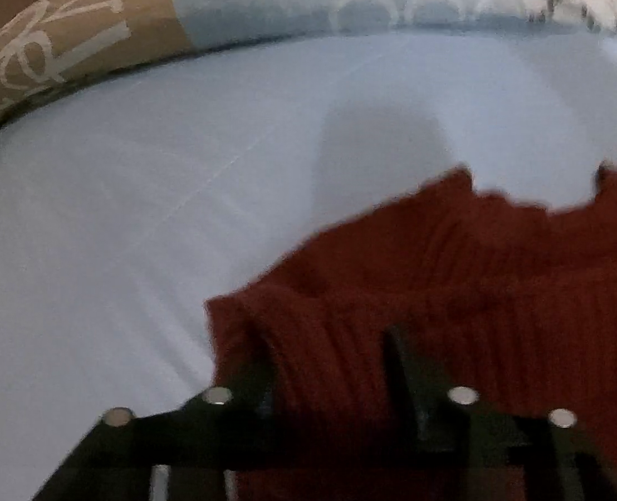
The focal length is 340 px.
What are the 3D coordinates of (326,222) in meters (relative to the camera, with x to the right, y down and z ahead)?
(0.010, -0.016, 0.197)

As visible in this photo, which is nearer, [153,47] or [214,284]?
[214,284]

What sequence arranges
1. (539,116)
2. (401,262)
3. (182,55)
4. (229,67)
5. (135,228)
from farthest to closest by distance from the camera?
1. (182,55)
2. (229,67)
3. (539,116)
4. (135,228)
5. (401,262)

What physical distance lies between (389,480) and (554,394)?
0.074 m

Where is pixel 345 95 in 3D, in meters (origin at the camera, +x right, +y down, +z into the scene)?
(0.031, -0.137, 0.281)

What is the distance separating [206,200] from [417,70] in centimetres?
24.4

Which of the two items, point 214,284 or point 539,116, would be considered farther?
point 539,116

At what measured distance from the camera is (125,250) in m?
0.204

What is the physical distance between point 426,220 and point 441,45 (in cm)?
30.8

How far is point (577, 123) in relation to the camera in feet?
0.770

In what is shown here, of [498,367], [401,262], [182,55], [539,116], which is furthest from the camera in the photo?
[182,55]

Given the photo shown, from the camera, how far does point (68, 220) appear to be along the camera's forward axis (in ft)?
0.759

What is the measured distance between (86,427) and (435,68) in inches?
16.24

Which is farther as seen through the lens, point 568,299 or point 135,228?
point 135,228

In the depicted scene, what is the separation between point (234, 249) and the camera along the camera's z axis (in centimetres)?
19.4

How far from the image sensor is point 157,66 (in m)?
0.398

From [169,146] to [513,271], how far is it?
268 mm

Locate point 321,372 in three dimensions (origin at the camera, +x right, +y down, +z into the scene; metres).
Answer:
(0.004, 0.040, 0.108)

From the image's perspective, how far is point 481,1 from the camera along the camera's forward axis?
335 mm

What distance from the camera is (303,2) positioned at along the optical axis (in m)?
0.344

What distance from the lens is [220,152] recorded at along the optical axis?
25.0cm

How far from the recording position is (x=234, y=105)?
293 millimetres

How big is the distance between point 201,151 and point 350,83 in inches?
5.95
